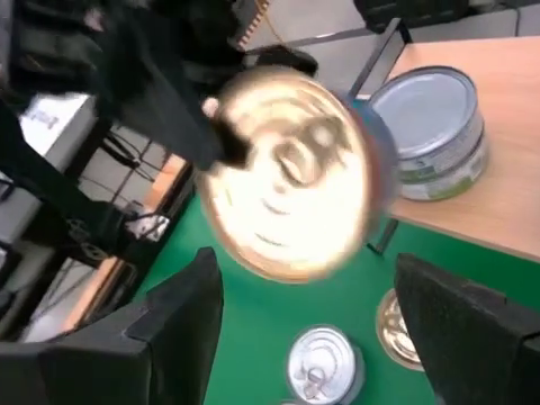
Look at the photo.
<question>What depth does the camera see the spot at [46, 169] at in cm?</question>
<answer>53.5</answer>
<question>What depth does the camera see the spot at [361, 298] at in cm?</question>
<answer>44.0</answer>
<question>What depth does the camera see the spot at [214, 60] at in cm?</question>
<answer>22.9</answer>
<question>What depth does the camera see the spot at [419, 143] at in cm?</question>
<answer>25.1</answer>
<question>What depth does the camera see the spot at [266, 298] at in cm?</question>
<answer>52.2</answer>
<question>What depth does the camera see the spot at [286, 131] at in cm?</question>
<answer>15.0</answer>
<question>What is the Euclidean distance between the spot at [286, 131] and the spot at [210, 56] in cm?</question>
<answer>10.9</answer>
